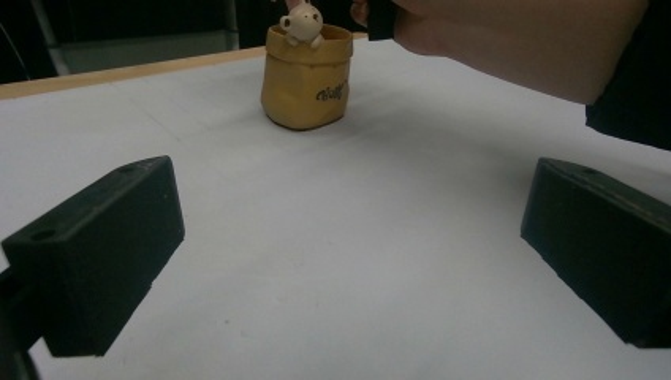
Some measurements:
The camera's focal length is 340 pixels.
Under 54 centimeters from the camera, the spot at (x=513, y=35)?
A: No
B: Yes
Answer: B
Of the spot at (x=98, y=269) and the spot at (x=208, y=51), which lies nearer to the camera?
A: the spot at (x=98, y=269)
B: the spot at (x=208, y=51)
Answer: A
how far apart the spot at (x=372, y=222) and the spot at (x=208, y=51)
A: 389.4 centimeters
B: 185.2 centimeters
C: 818.5 centimeters
Answer: B
